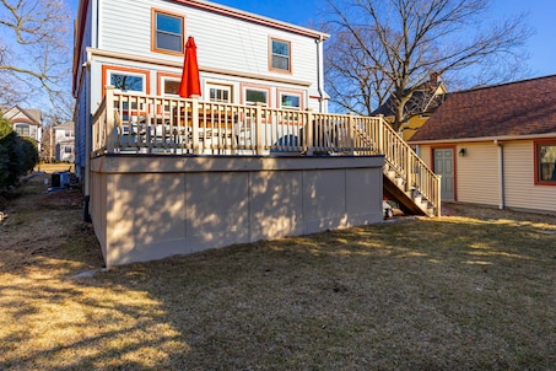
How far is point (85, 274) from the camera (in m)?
4.70
